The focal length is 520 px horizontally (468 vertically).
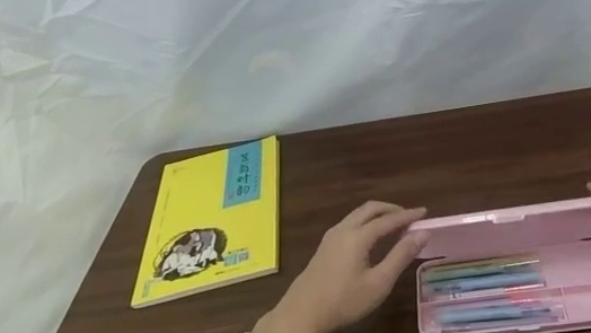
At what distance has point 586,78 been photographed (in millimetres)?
611

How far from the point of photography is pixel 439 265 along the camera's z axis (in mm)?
521

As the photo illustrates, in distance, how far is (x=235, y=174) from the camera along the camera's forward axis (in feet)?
2.472

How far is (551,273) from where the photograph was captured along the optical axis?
0.472 metres

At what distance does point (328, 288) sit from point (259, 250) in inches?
8.94

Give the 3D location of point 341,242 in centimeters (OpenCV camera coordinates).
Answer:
(3.8, 6.8, 43.6)

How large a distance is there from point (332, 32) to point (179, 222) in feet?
1.072

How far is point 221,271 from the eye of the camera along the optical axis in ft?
2.083

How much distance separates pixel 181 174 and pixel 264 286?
24.6cm

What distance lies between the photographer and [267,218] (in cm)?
67.0

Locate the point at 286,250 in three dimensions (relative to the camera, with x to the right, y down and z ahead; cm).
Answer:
(-0.8, 10.9, 64.3)

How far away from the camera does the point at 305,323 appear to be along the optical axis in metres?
0.417

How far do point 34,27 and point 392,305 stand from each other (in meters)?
0.505

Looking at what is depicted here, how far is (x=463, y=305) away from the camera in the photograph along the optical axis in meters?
0.489

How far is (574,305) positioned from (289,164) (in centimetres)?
42.8

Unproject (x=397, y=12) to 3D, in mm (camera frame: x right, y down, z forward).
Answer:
(113, -195, 577)

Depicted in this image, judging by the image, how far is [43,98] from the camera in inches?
28.04
